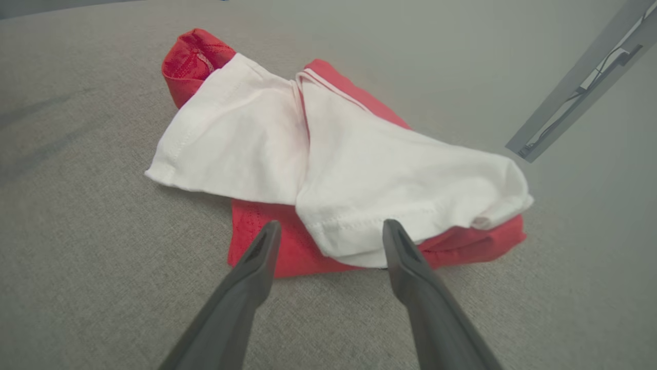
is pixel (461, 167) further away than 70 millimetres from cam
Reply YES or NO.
YES
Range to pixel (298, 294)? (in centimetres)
14.9 centimetres
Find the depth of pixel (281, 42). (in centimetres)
39.1 centimetres
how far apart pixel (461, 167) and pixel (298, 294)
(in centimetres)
11.1 centimetres
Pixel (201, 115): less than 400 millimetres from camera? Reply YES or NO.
YES
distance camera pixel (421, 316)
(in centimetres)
7.0 centimetres
